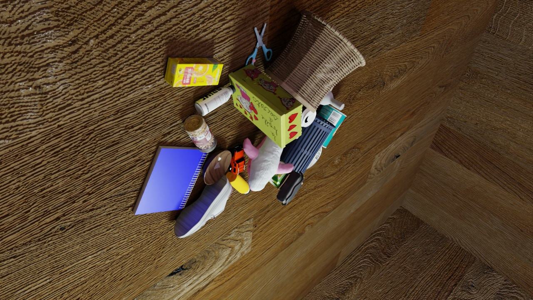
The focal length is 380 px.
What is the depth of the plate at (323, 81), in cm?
134.8
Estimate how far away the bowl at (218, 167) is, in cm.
114.7
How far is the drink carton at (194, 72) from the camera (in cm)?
89.4
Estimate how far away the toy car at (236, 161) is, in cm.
121.2
